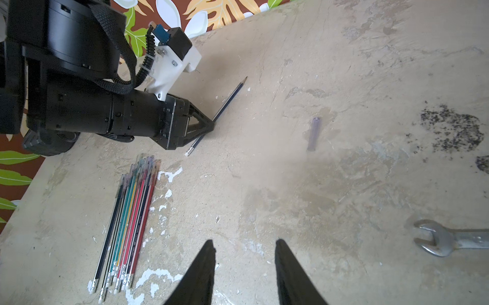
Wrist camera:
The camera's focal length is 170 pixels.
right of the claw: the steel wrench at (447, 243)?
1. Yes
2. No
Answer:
1.
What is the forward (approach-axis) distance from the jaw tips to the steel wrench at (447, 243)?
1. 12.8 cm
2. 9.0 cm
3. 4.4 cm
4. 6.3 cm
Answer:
3.
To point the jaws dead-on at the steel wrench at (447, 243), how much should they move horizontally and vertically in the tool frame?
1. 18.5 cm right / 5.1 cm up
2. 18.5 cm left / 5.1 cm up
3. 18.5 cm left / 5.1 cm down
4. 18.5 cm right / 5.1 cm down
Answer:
4.
